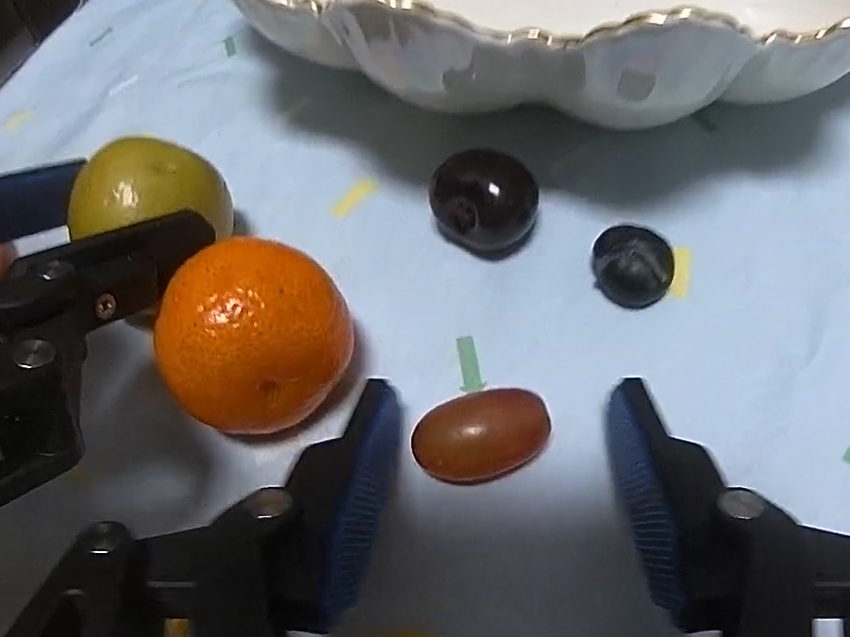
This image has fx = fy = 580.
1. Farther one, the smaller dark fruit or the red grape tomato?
The smaller dark fruit
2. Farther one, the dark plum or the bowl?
The dark plum
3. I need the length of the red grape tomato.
2.9 centimeters
